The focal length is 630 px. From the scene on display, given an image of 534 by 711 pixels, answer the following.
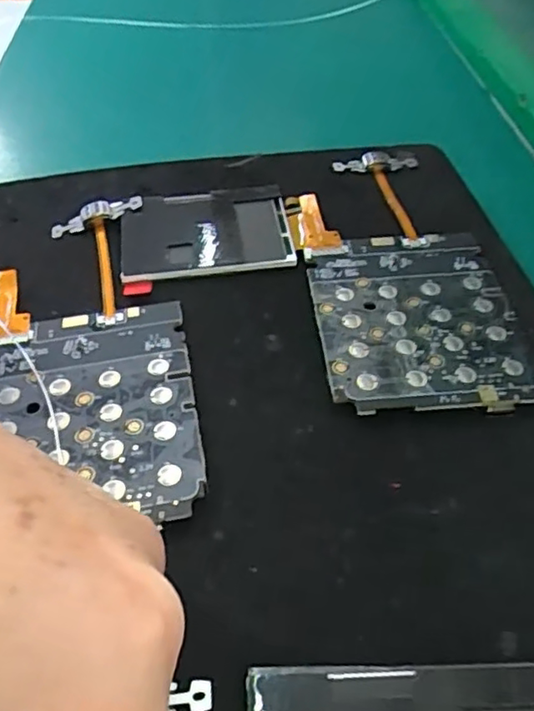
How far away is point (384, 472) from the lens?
0.17 metres

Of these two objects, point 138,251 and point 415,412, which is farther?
point 138,251

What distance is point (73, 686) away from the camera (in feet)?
0.27

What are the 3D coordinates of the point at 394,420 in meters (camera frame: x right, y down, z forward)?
(0.035, 0.018, 0.177)

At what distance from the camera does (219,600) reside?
146mm

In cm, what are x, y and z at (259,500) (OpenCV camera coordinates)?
(-0.2, 3.7, 16.4)

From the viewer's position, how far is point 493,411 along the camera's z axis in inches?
6.98

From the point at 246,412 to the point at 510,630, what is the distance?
0.08 meters

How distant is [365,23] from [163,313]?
336mm

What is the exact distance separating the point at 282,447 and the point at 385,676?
0.06 metres

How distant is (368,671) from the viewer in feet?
0.44

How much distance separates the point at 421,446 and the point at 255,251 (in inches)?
3.63

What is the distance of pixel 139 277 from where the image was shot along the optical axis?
21.5 cm

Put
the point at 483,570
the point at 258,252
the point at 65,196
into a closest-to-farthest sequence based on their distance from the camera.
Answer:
the point at 483,570 → the point at 258,252 → the point at 65,196

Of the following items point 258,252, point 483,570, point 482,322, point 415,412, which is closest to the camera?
point 483,570

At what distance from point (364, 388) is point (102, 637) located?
0.361 ft

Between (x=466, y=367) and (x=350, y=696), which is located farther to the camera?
(x=466, y=367)

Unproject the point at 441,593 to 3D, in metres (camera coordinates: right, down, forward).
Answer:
(0.040, 0.054, 0.147)

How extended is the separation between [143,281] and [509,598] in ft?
0.47

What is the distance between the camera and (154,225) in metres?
0.23

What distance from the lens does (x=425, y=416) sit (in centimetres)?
17.7

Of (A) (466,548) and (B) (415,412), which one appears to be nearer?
(A) (466,548)

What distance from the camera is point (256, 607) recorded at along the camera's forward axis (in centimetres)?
14.5
